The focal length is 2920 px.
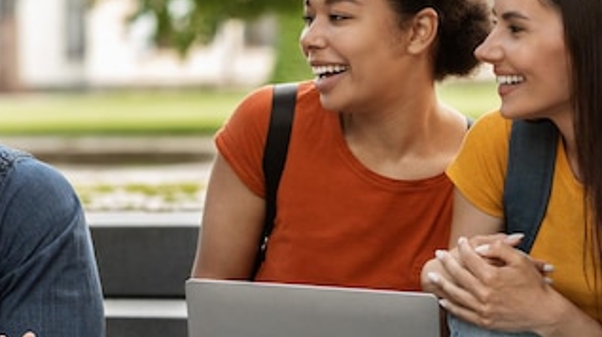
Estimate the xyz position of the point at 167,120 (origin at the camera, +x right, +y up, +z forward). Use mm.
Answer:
(-1499, 542, 32840)

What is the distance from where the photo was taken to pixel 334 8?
18.5 ft

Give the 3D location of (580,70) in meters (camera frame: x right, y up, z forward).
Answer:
(0.48, 0.17, 5.07)

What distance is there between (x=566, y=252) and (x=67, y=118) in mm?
30825

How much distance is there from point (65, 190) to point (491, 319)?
749 millimetres

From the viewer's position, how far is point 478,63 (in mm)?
5772

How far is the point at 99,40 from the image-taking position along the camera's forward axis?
6389cm

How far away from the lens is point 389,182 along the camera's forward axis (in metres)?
5.56

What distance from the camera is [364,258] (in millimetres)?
5512

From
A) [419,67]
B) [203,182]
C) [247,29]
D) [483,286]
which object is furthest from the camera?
[247,29]

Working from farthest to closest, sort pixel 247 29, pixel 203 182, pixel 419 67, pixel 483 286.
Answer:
pixel 247 29 → pixel 203 182 → pixel 419 67 → pixel 483 286

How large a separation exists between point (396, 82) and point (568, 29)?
0.64 m

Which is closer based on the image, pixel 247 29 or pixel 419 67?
pixel 419 67

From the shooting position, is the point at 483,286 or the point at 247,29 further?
the point at 247,29

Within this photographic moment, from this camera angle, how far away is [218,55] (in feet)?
203

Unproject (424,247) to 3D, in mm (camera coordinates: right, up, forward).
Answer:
(234, -148, 5510)

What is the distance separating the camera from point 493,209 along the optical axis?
5.20 m

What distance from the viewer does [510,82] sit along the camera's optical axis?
515 centimetres

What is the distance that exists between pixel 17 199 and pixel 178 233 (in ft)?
7.92

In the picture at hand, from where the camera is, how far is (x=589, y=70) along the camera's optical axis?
199 inches

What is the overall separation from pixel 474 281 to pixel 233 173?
0.97 meters

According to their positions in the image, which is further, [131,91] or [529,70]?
[131,91]

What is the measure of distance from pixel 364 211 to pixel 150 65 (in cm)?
5755
